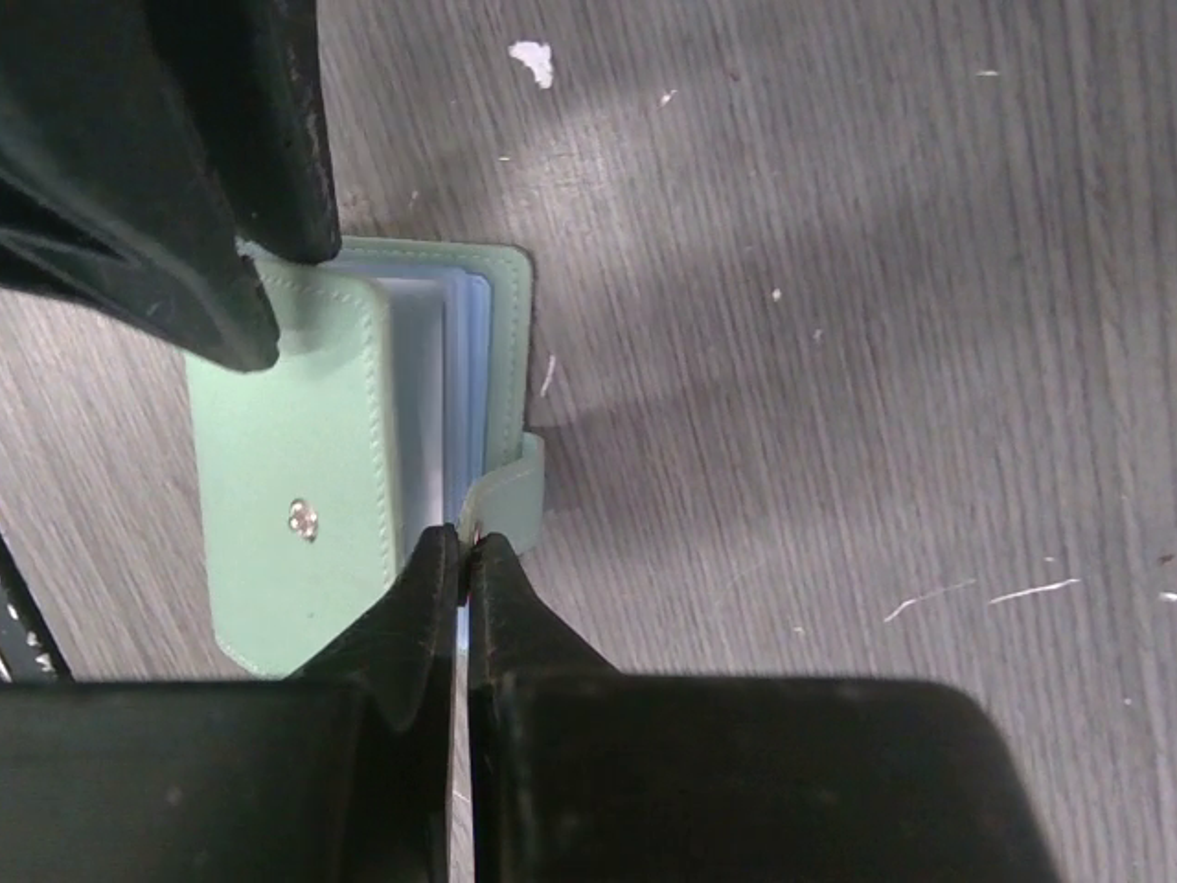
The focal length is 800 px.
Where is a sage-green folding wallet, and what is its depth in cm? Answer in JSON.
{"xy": [348, 440], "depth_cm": 14.4}
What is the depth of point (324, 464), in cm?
15.0
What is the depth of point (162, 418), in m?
0.209
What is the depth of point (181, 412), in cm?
20.7
